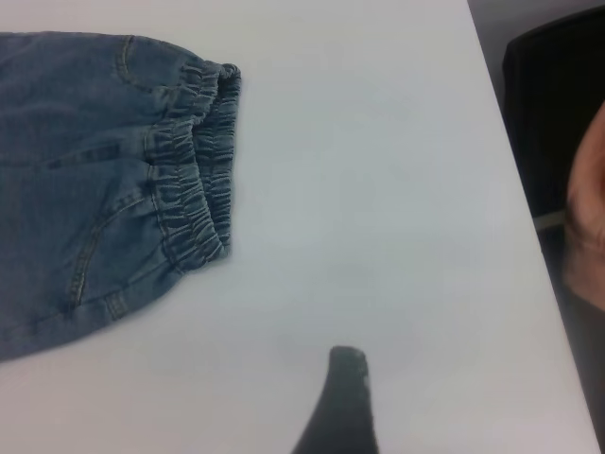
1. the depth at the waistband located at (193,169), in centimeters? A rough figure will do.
50
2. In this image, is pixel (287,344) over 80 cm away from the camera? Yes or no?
No.
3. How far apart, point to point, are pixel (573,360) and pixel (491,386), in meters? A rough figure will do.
0.06
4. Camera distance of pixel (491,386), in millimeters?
402
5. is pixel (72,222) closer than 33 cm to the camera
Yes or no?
No.
